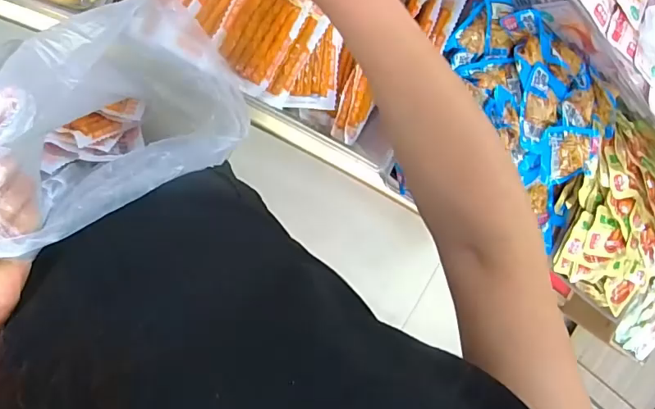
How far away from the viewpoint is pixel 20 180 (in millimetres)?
232

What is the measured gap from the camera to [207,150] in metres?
0.43

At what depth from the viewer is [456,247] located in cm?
33.6

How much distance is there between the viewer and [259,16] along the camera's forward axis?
42.7 centimetres

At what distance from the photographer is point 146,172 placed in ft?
1.11

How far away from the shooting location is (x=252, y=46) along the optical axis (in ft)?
1.42
